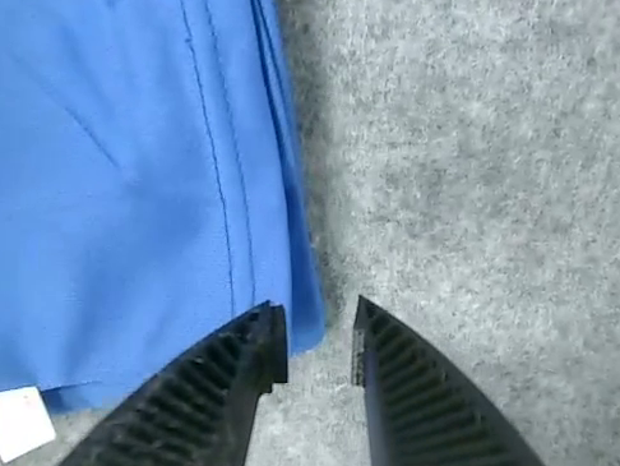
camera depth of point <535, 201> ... 169 mm.
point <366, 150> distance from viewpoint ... 169 mm.
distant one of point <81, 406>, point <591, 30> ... Point <81, 406>.
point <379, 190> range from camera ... 172 mm.
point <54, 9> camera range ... 160 mm.
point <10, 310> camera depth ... 181 mm.
